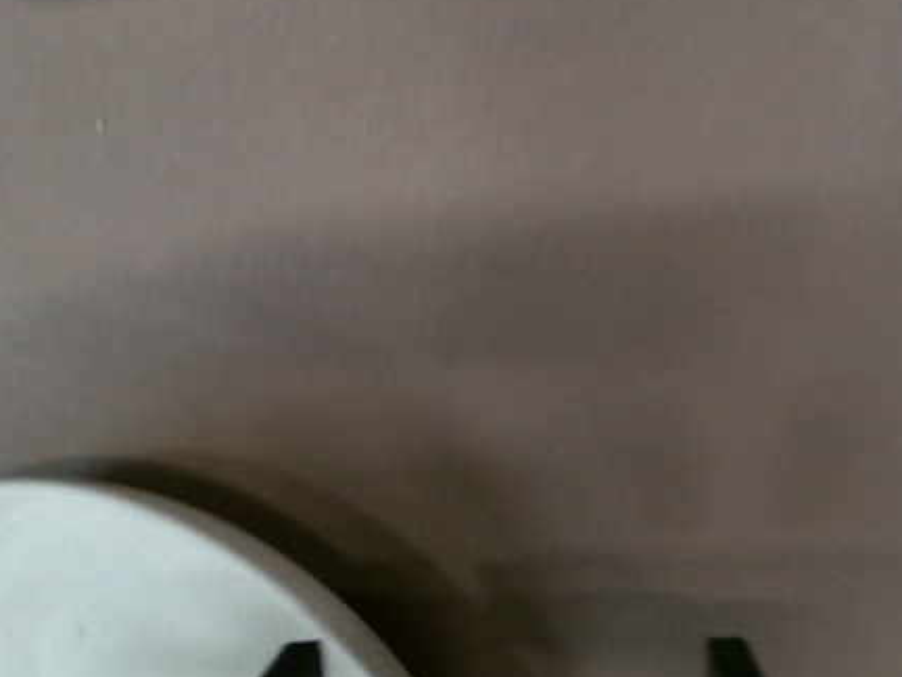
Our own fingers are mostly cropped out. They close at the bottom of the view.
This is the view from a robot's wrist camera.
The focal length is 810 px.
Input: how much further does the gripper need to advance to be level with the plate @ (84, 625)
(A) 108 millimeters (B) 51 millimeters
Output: B
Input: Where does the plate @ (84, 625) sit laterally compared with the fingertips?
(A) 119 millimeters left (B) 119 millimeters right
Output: A
